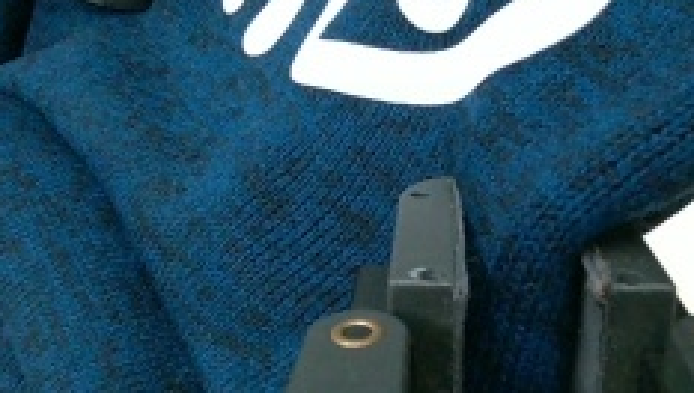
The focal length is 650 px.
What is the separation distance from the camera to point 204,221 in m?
0.126

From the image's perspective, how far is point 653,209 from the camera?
74 millimetres

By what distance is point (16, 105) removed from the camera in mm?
188

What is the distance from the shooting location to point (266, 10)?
0.150 m

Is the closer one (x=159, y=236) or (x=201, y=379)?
(x=201, y=379)

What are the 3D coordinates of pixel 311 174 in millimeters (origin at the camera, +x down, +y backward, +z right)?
(-4, -113, -6)

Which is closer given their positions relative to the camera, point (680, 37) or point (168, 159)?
point (680, 37)

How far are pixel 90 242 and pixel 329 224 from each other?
0.078 metres

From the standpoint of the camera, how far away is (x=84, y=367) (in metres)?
0.132

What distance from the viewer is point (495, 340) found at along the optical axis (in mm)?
83

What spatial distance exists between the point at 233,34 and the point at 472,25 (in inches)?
3.17

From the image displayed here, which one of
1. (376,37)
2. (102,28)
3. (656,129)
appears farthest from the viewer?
(102,28)

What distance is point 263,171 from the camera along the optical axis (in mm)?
120

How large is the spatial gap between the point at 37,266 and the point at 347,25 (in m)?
0.092

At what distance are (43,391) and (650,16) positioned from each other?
0.405 feet

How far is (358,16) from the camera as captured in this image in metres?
0.118

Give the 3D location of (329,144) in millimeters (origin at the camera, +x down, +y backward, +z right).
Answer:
(-9, -113, -3)

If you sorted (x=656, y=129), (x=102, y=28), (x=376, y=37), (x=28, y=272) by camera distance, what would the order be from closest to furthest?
(x=656, y=129), (x=376, y=37), (x=28, y=272), (x=102, y=28)

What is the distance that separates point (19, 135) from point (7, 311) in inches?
1.89

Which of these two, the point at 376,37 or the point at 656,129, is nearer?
the point at 656,129

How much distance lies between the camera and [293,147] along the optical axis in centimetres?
11.8

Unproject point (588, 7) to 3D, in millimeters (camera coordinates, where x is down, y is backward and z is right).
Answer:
(-25, -80, 31)
